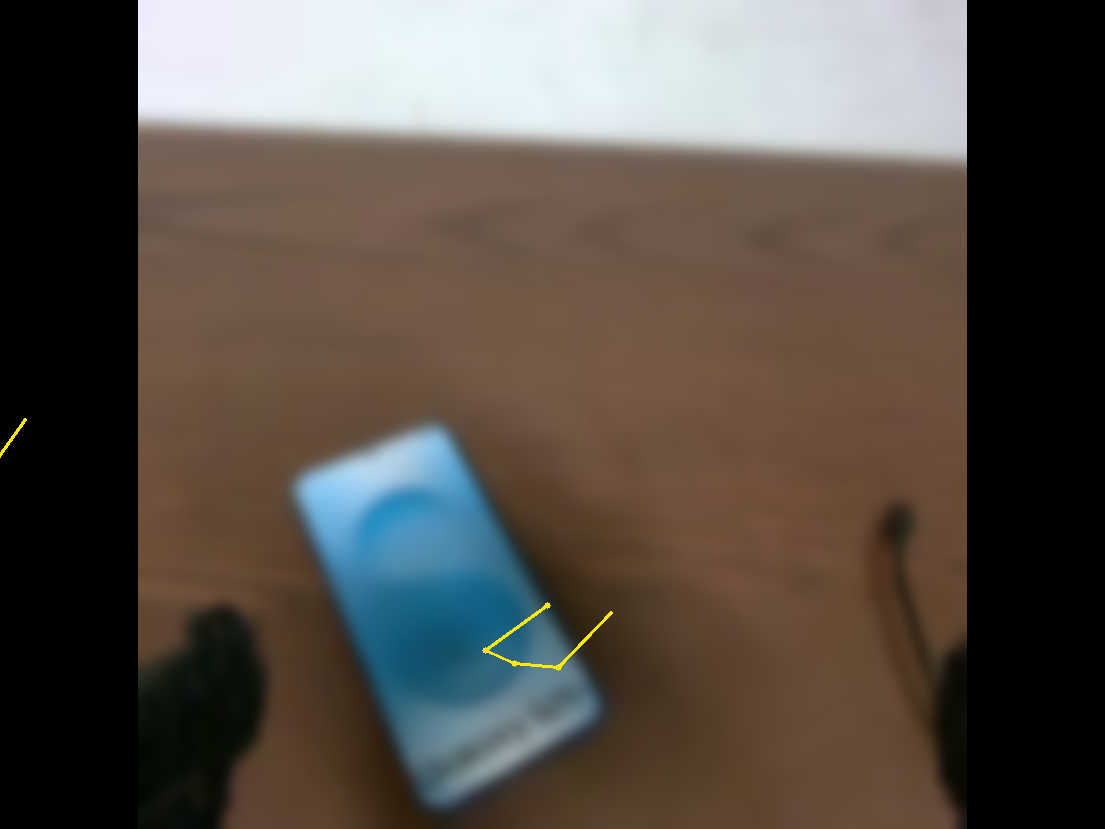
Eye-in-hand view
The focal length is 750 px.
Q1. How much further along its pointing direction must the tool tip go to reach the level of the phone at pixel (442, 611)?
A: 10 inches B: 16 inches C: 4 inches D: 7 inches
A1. D: 7 inches

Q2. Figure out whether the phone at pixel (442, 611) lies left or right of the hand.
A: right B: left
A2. B: left

